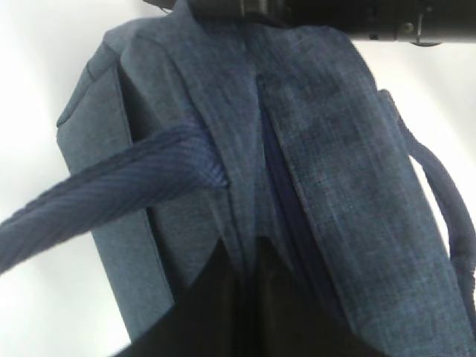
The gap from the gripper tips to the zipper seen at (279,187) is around 31mm.
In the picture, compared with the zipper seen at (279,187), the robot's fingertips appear lower.
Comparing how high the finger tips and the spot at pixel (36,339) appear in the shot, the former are higher.
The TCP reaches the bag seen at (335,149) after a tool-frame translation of 26mm right, 39mm up and 1mm forward.
